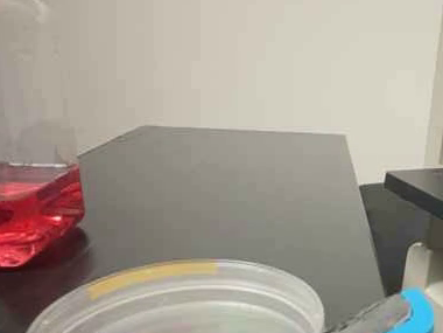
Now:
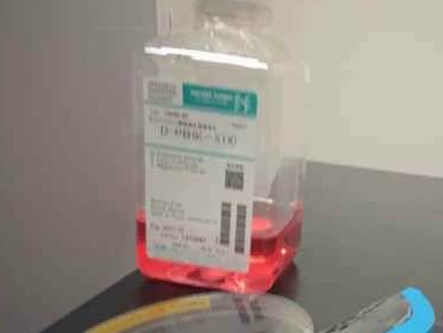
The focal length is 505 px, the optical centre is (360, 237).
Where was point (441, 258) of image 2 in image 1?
[254, 208]
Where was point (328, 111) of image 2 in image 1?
[182, 74]
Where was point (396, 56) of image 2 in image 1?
[247, 10]
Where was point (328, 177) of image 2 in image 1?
[160, 140]
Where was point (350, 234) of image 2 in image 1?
[161, 194]
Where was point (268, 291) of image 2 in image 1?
[32, 261]
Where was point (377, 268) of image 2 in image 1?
[177, 224]
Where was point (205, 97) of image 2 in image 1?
out of view
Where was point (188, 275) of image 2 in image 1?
out of view
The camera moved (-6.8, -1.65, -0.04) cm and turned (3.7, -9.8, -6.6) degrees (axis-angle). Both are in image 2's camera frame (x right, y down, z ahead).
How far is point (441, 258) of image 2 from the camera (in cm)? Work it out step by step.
In image 1: (254, 208)
Lens distortion: small
Without the rotation = (254, 208) rotated by (-3.7, 9.8, 6.6) degrees = (344, 234)
Shift in x = 344 - 441 = -97 px
Pixels from centre = 344 - 360 = -16 px
Depth = (focal length * move right - pixels from centre * move ahead) / shift = (505 * (-6.8) - (-16) * (-0.04)) / (-97) = (-3434 - 0.64) / (-97) = -3434.64 / (-97) = 35.4 cm
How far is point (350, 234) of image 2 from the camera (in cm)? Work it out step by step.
In image 1: (161, 194)
Lens distortion: small
Without the rotation = (161, 194) rotated by (-3.7, 9.8, 6.6) degrees = (260, 211)
Shift in x = 260 - 350 = -90 px
Pixels from centre = 260 - 360 = -100 px
Depth = (focal length * move right - pixels from centre * move ahead) / shift = (505 * (-6.8) - (-100) * (-0.04)) / (-90) = (-3434 - 4) / (-90) = -3438 / (-90) = 38.2 cm
